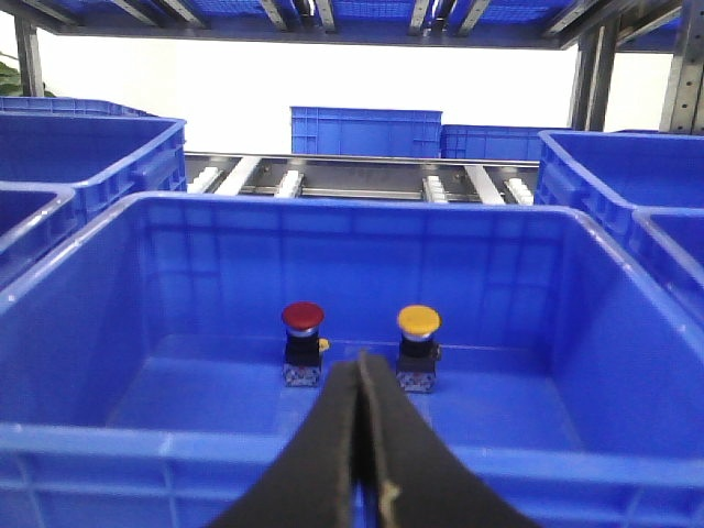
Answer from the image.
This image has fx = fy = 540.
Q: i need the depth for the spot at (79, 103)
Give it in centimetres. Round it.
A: 152 cm.
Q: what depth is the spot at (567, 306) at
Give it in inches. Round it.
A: 20 in.
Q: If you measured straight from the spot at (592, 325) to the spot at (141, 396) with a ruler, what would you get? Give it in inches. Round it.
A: 16 in.
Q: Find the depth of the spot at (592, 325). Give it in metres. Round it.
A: 0.45 m.
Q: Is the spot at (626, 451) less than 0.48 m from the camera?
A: Yes.
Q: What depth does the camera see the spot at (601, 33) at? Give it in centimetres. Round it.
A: 180 cm.
